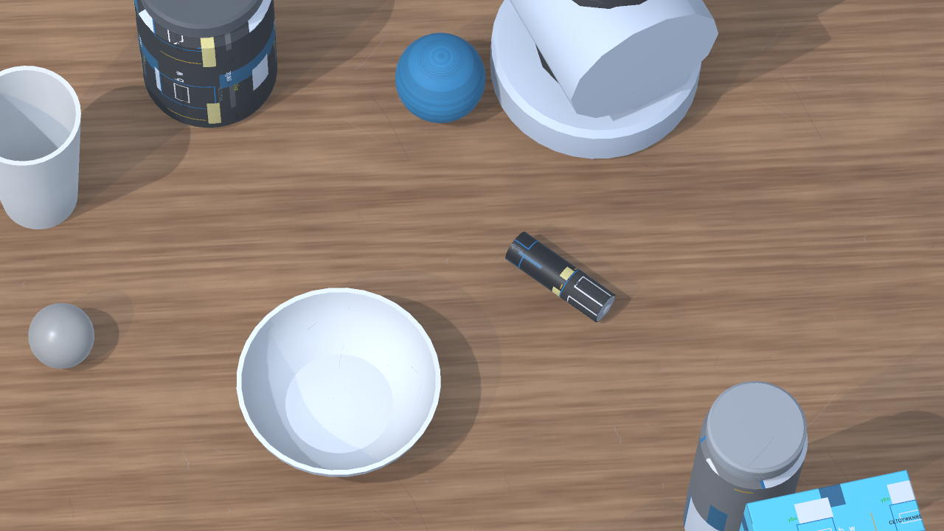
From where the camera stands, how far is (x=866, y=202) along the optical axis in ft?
7.21

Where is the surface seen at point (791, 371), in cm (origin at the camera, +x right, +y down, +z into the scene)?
(19.6, 6.5, 214.7)

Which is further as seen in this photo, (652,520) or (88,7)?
(88,7)

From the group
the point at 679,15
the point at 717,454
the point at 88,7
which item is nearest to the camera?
the point at 717,454

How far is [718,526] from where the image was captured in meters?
2.04

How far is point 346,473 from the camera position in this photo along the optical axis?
2068mm

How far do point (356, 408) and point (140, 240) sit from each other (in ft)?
0.58

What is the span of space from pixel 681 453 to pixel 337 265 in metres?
0.24

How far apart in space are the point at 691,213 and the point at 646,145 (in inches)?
2.06

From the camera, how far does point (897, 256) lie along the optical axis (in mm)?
2182

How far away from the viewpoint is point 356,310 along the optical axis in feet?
6.99

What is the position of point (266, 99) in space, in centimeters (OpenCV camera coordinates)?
(-13.0, -10.5, 221.2)

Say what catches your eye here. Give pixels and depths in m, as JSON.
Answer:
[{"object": "jar", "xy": [745, 455], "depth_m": 1.959}, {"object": "bowl", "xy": [338, 382], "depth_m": 2.132}]

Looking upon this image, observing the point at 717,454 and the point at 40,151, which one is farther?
the point at 40,151

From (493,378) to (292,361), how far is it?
0.404ft

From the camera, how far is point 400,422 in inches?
83.31

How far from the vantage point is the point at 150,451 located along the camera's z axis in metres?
2.11

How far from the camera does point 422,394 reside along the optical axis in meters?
2.11
